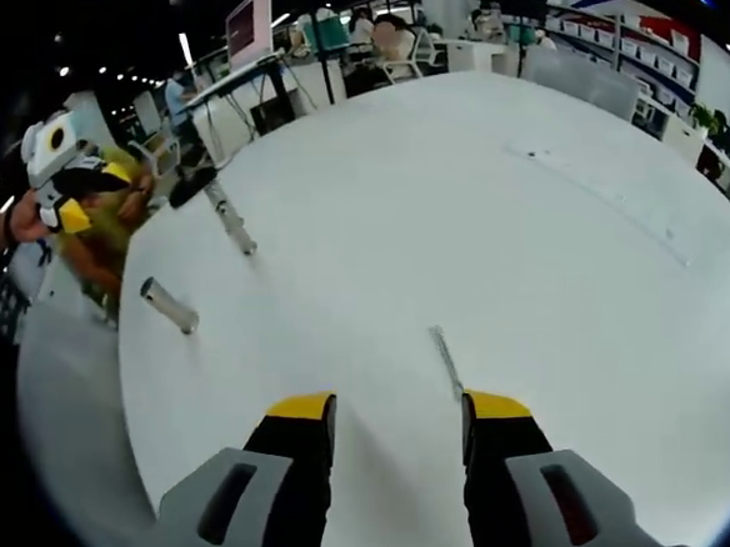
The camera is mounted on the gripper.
Q: Based on this photo, what's the distance between point (x=366, y=209) and point (x=568, y=231), in millimeters?
A: 202 mm
Q: Please tell me the depth of point (x=319, y=118) as seen from the camera. Measure in millimeters.
A: 499 mm
Q: Quick check: how far is point (x=400, y=86) from point (x=531, y=409), in millimeters?
A: 749 mm
Q: Which is closer: point (x=424, y=159), point (x=233, y=256)?
A: Point (x=233, y=256)
